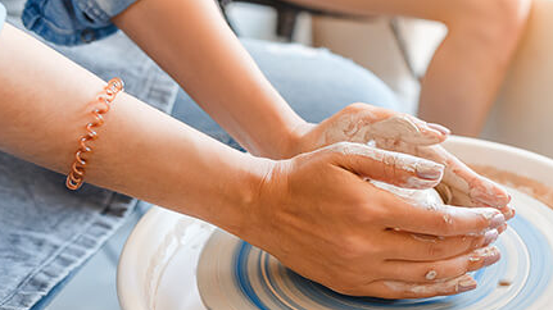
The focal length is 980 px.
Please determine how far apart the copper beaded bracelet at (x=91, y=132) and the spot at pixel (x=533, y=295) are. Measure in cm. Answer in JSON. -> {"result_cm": 28.0}
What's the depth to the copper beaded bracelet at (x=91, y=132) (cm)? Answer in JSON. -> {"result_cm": 56.1}
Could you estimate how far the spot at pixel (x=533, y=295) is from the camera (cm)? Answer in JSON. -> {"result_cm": 60.0}
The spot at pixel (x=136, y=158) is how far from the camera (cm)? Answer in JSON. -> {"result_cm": 56.7}
